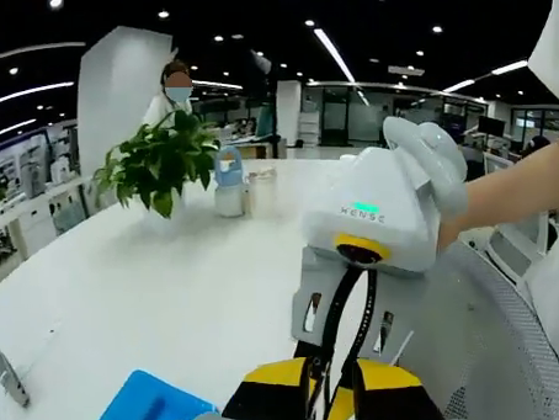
spatial distance the leafy green potted plant near (161, 160) to point (299, 169) ... 88.1 cm
distance from camera to the leafy green potted plant near (161, 160) ... 59.8 cm
estimated depth of point (170, 226) ... 74.9 cm
distance from camera to point (254, 354) ... 31.2 cm
point (448, 176) camera range ... 9.3 cm
